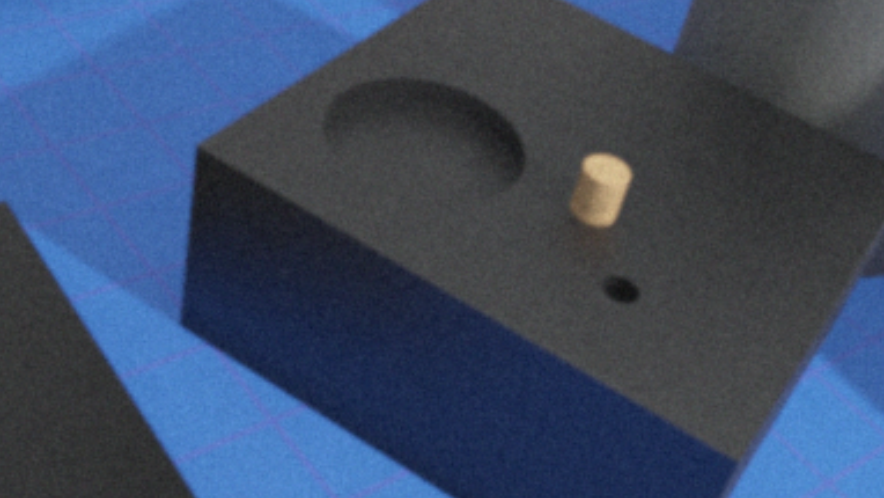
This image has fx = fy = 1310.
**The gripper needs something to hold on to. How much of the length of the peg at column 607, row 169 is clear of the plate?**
1.0 cm.

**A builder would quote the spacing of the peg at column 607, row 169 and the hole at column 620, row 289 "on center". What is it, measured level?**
2.3 cm.

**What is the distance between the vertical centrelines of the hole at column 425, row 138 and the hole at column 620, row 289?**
5.3 cm.

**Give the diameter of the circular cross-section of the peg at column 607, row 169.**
0.9 cm.

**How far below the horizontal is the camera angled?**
40 degrees.

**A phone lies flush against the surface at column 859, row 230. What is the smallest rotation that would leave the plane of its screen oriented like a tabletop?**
0 degrees.

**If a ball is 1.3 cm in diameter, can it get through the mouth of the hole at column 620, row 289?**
No.

